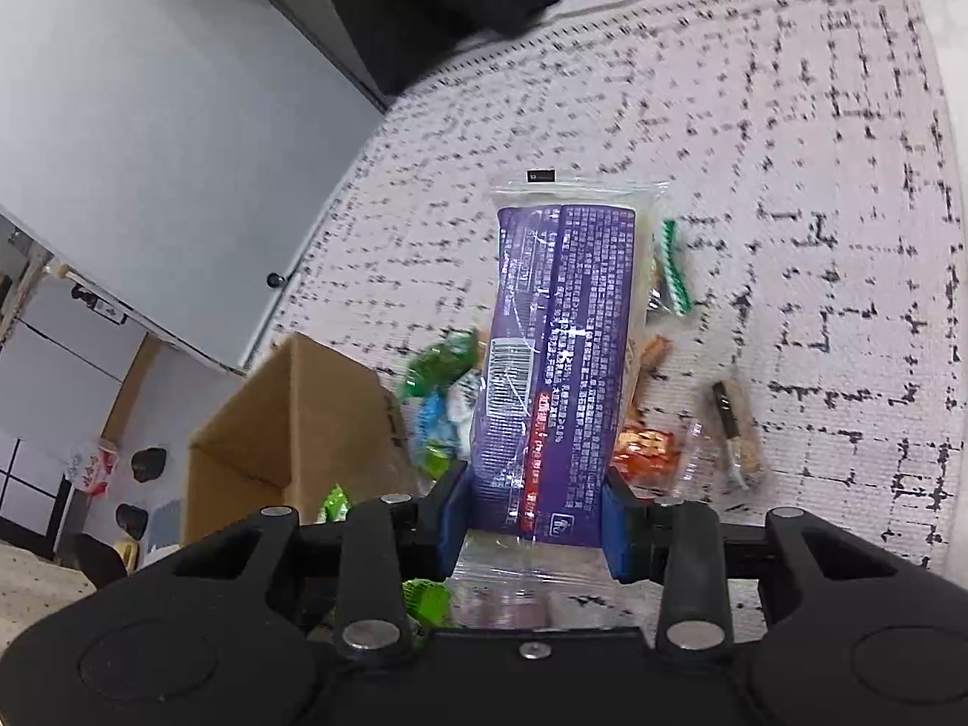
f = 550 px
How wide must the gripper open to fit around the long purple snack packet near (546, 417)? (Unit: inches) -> 1.4
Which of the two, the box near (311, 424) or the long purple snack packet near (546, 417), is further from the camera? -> box
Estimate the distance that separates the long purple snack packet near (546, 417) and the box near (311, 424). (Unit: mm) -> 201
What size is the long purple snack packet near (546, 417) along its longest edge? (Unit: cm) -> 9.0
